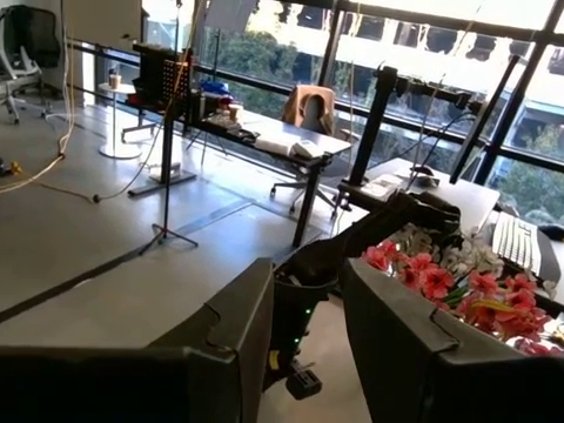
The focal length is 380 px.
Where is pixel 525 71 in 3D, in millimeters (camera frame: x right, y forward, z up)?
(1822, 2908, 1051)

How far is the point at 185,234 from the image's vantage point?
8.679ft

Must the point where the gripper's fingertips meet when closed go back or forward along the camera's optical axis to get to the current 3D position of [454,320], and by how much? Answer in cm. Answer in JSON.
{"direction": "back", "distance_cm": 3.8}

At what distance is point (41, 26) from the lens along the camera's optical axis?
3.93 m

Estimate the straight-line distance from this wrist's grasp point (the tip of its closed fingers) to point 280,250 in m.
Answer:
2.62

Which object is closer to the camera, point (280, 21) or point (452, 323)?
point (452, 323)

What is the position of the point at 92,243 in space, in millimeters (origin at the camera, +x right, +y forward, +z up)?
(-1178, 2305, -201)

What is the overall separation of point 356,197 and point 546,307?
1.988 ft

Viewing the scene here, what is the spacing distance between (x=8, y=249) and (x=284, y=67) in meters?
2.76

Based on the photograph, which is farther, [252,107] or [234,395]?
[252,107]

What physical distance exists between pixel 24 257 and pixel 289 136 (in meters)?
1.70

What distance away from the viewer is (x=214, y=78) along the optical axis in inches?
157.01

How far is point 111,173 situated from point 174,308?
1.76 meters

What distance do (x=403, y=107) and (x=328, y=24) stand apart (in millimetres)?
994

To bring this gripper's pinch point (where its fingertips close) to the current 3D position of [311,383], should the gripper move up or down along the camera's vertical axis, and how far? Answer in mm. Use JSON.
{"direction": "down", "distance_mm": 243}

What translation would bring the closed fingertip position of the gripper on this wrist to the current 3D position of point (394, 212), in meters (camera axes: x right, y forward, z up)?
(0.172, 0.503, 0.019)

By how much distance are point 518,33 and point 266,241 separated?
2.40m

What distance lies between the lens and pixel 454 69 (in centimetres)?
312.7

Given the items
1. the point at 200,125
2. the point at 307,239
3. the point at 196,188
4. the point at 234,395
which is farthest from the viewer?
the point at 196,188

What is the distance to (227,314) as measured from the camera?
0.07 m

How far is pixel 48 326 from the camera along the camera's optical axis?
1.68 m

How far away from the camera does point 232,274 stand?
2347 mm

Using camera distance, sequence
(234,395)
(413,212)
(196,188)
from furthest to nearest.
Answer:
(196,188) > (413,212) > (234,395)

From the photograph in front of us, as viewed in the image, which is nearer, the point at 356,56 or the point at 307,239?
the point at 307,239

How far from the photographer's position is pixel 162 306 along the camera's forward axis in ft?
6.42

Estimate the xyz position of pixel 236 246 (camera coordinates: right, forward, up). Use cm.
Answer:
(-31.8, 264.7, -24.2)

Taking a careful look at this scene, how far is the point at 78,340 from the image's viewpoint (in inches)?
64.78
